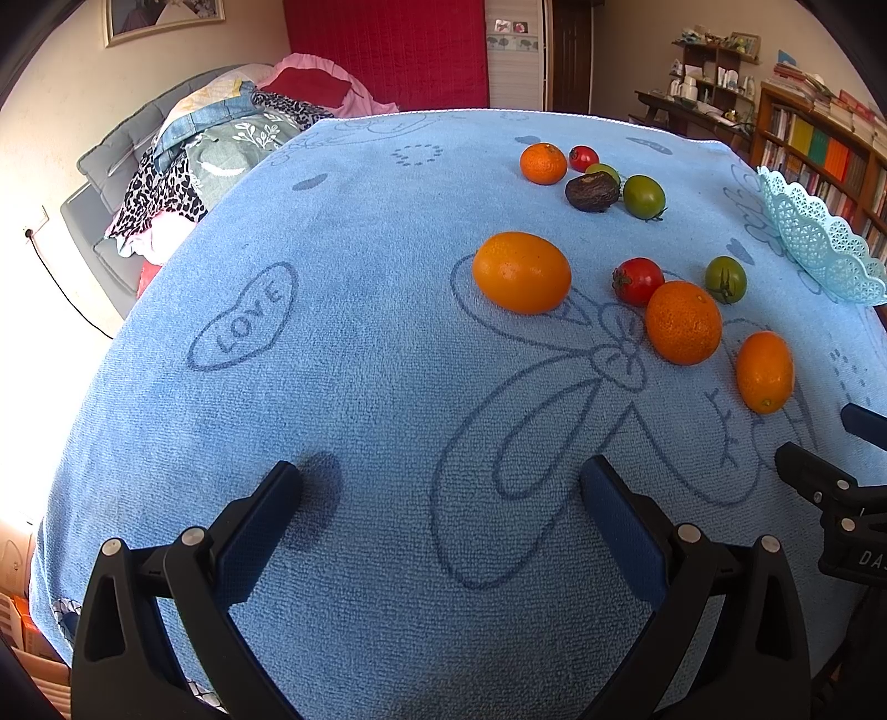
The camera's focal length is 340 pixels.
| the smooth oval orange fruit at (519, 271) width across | 4 centimeters |
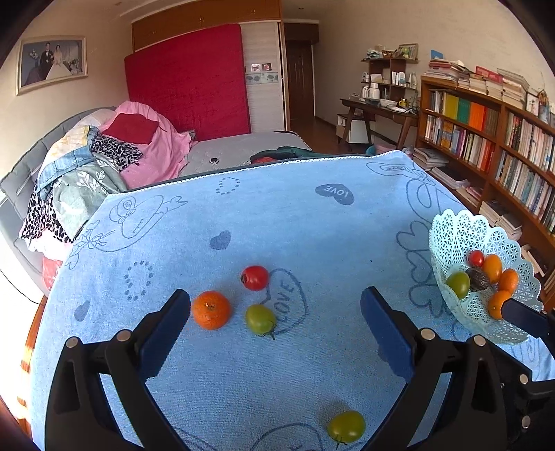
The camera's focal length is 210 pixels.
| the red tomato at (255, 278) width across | 3 centimeters |
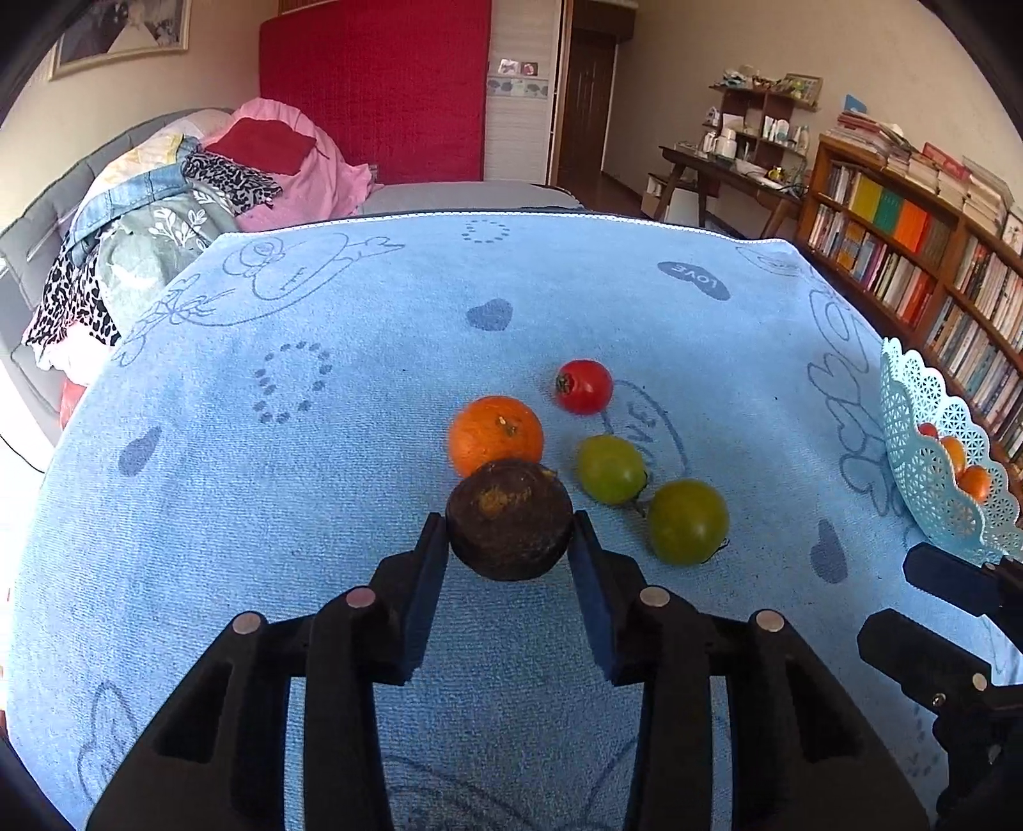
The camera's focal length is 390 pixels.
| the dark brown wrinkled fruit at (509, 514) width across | 4 centimeters |
